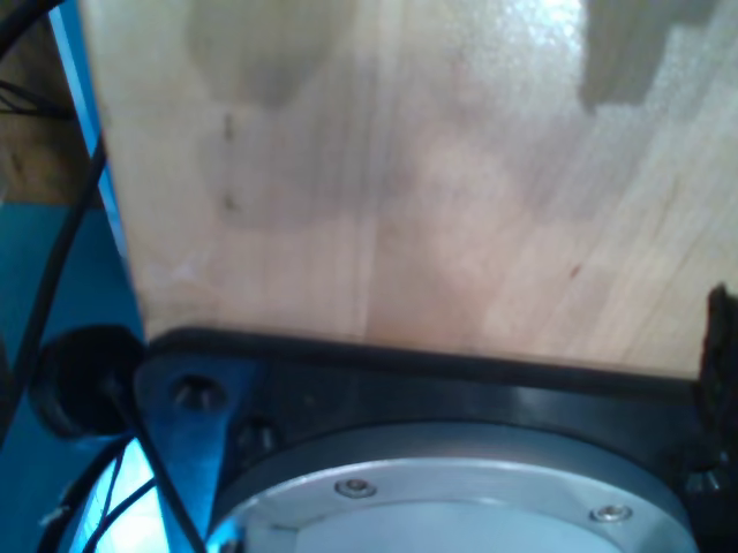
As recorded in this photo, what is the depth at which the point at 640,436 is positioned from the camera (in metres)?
0.143

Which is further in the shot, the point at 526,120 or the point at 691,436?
the point at 691,436

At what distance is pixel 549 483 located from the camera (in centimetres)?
14.0

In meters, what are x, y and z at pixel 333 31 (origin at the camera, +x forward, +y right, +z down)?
(0.094, -0.004, -0.033)

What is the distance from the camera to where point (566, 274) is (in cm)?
12.2

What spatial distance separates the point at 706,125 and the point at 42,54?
44.13 inches

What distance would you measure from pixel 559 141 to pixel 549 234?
18mm

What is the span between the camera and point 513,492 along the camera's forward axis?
0.143 m

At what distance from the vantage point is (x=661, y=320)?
0.128m

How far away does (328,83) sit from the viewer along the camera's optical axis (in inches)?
3.91

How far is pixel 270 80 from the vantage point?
0.100 m

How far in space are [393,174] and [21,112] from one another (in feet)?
3.802

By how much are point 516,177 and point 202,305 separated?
6.3 cm

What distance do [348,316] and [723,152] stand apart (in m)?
0.067

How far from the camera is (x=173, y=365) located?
13.7cm

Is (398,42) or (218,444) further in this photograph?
(218,444)

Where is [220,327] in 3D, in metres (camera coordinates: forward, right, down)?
(0.136, -0.028, 0.009)

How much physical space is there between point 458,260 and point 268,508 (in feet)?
0.238

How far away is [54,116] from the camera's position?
110.8 cm

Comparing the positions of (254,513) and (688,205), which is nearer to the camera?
(688,205)

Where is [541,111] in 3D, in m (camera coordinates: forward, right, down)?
(0.100, 0.025, -0.024)
